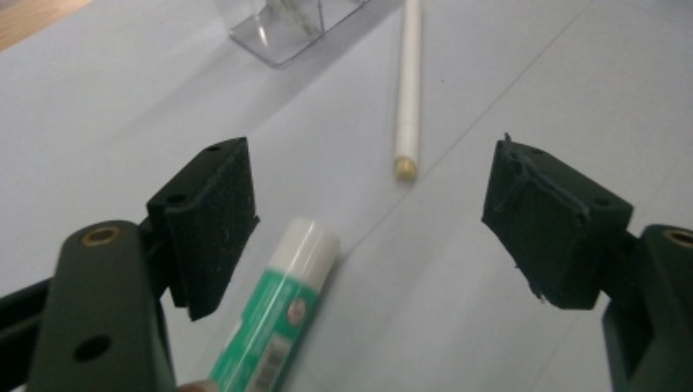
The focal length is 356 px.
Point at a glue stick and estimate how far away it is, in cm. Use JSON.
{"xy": [282, 314], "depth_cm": 13.8}
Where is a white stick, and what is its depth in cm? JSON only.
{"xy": [409, 87], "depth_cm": 20.9}
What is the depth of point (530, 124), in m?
0.20
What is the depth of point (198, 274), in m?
0.08
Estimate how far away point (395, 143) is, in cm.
19.8
